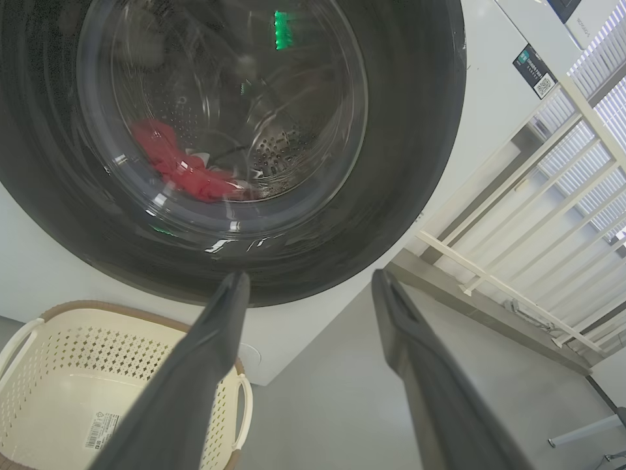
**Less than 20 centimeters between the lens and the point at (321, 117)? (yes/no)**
No.

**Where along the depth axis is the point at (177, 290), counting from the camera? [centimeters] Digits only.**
41.5

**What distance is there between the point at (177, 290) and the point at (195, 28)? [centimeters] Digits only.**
31.7

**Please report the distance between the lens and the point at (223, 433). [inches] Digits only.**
17.4

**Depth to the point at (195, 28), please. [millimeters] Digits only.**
366

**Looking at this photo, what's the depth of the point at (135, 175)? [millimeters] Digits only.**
392

